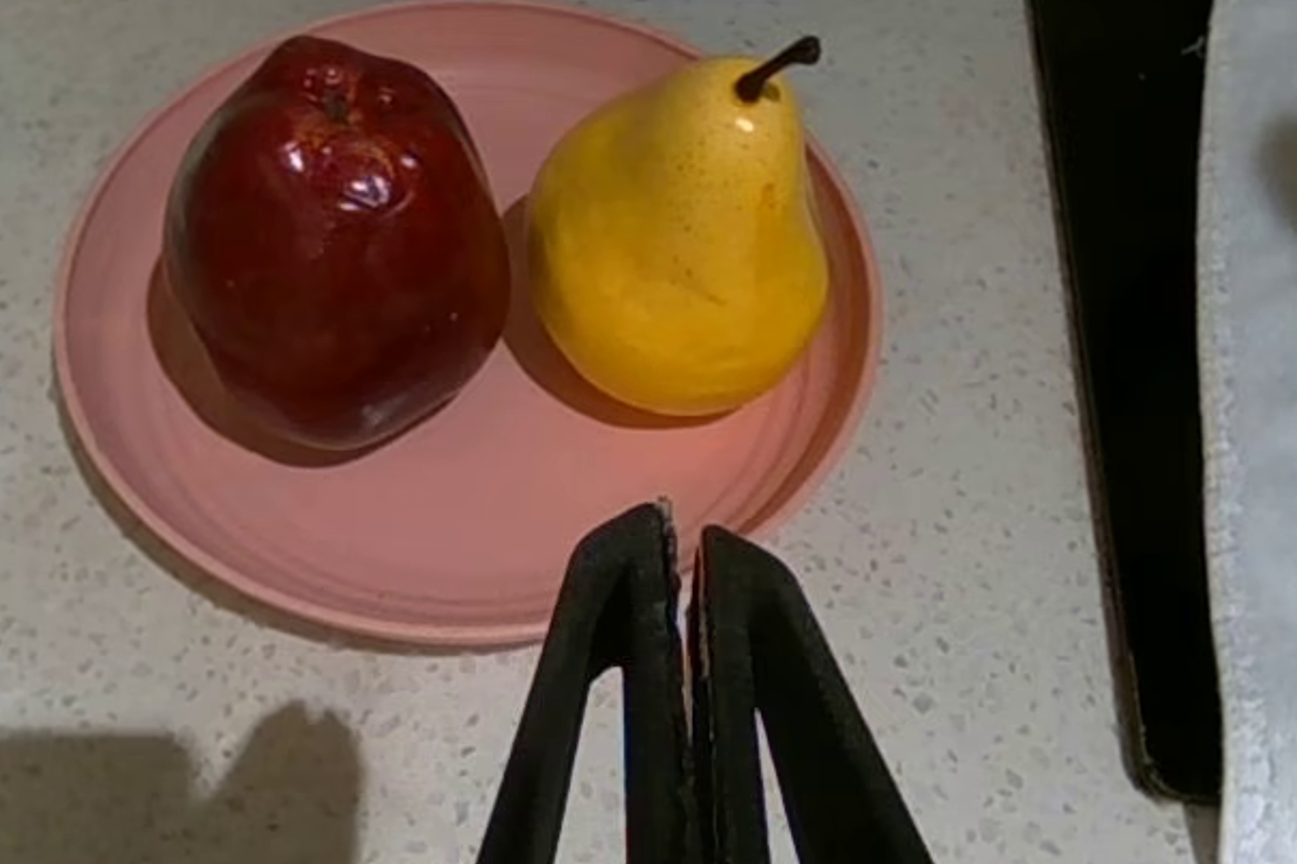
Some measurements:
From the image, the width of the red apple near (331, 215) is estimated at 2.7 inches.
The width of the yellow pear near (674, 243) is 2.5 inches.
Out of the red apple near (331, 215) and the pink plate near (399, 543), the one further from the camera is the pink plate.
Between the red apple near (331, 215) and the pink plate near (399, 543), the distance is 3.2 inches.
